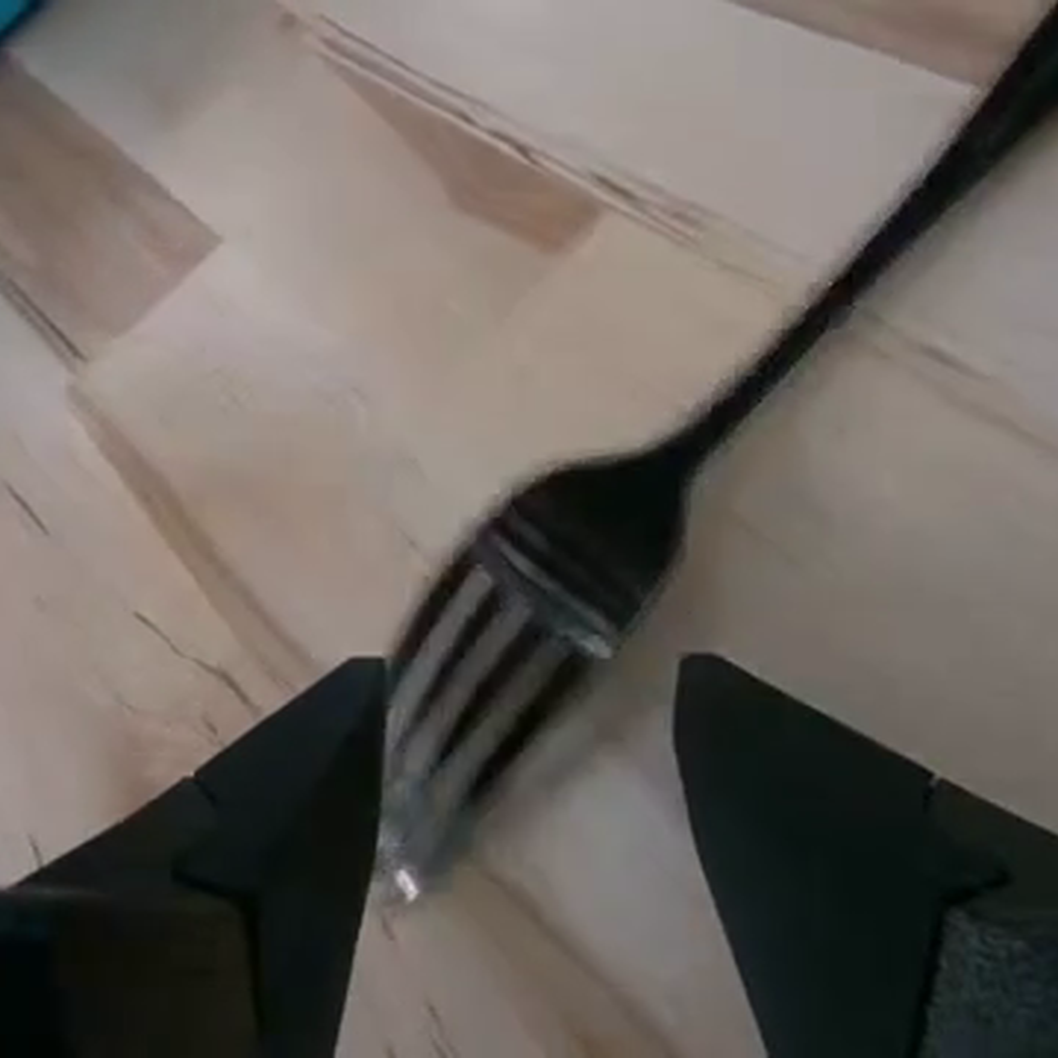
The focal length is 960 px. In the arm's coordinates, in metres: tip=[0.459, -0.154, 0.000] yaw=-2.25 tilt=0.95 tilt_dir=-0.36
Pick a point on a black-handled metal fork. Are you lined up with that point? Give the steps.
Black-handled metal fork: pixel (612, 521)
Where the gripper would land if lowered straight down: (546, 702)
Gap right in the picture ≈ 0.011 m
Gap up in the picture ≈ 0.020 m
Picture right, in the arm's axes = (cos(yaw), sin(yaw)) = (cos(-2.25), sin(-2.25)) = (-0.628, -0.778)
Picture up, in the arm's axes = (-sin(yaw), cos(yaw)) = (0.778, -0.628)
Move = gap right · picture right + gap up · picture up = 0.011 · (-0.628, -0.778) + 0.020 · (0.778, -0.628) = (0.009, -0.021) m
New position = tip + move = (0.459, -0.154) + (0.009, -0.021) = (0.468, -0.175) m
Length of the move = √(0.009² + (-0.021)²) = 0.023 m
Lined up (within 0.02 m)? 0.023 ≥ 0.02, so no
